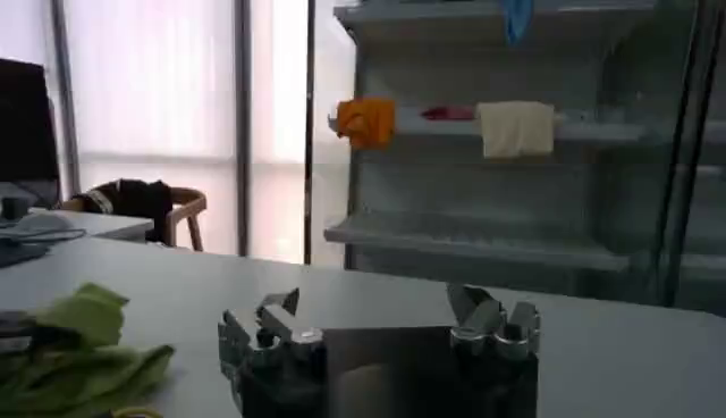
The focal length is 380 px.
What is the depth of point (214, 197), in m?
2.100
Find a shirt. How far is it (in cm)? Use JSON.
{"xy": [94, 317], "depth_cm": 32.8}
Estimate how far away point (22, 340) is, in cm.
28.4
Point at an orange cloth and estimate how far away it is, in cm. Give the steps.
Location: (365, 119)
Edge pixels: (335, 123), (394, 123)
Size in the image = 394 − 335 = 59 px
Actual size ≈ 18.9 cm
Depth = focal length × actual size ÷ size in the image = 380 × 18.9 ÷ 59 = 121.7 cm
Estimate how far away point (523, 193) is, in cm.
143.6
